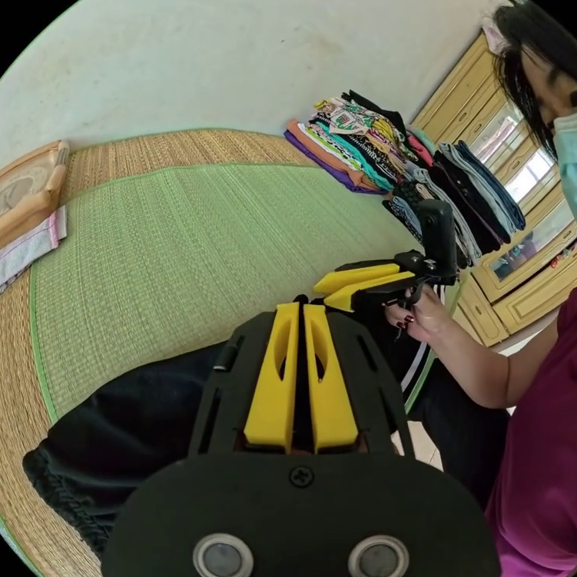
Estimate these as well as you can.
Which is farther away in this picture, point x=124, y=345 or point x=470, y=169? point x=470, y=169
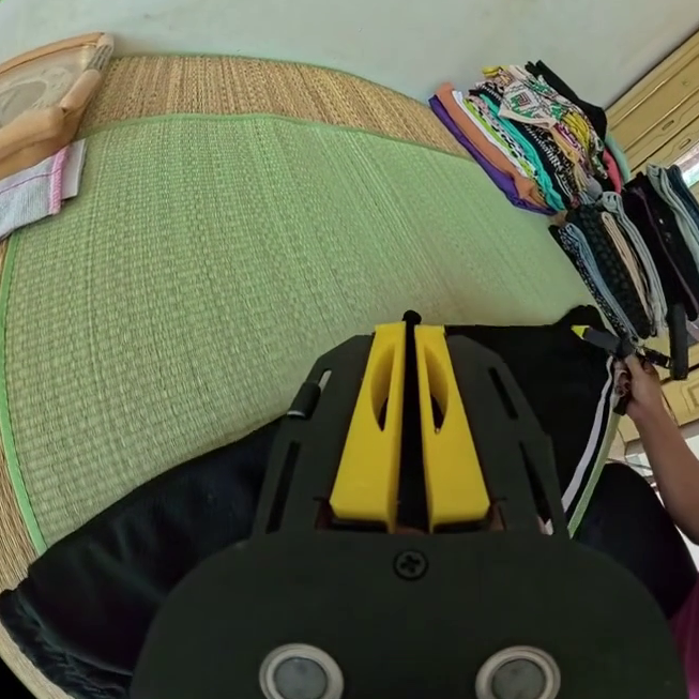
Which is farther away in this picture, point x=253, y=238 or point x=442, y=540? point x=253, y=238
